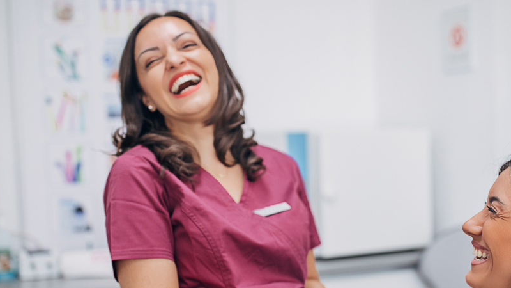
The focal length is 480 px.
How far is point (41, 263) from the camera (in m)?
1.752
